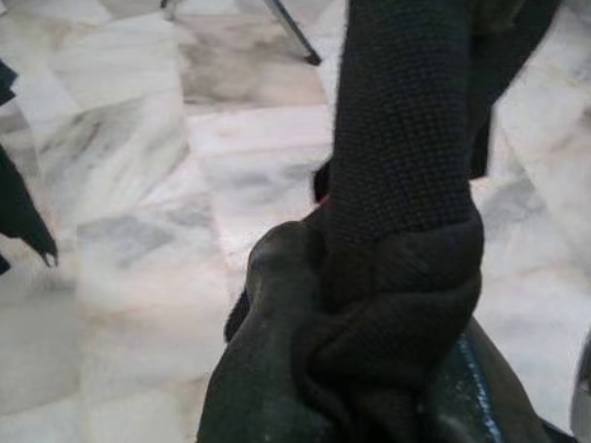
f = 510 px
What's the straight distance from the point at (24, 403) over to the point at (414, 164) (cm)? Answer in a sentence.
Taking depth into account, the point at (24, 403) and the point at (414, 164) are 93.6 cm apart.

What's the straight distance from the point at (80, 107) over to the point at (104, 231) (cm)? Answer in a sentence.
Taking depth into account, the point at (80, 107) and the point at (104, 231) are 37.1 cm apart.

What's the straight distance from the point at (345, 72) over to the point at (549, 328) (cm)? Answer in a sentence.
Taking depth into account, the point at (345, 72) and the point at (549, 328) are 86.2 cm apart.

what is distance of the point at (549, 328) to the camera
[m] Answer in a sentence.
Along the camera's viewing axis, the point at (549, 328) is 0.800 m out.

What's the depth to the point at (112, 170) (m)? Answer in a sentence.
The range from the camera to the point at (112, 170) is 1.066 m.

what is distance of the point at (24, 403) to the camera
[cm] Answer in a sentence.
Along the camera's viewing axis, the point at (24, 403) is 81.8 cm out.

